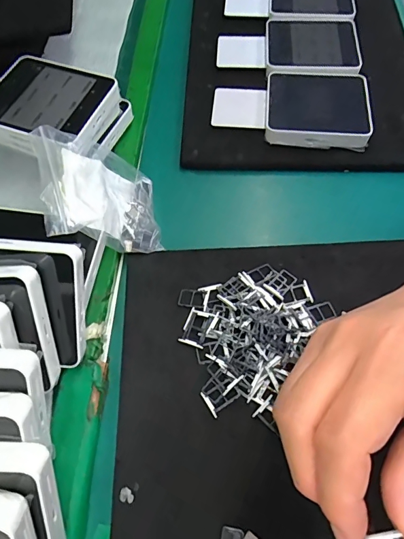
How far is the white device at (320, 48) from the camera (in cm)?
42.5
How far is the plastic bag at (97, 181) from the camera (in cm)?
30.9
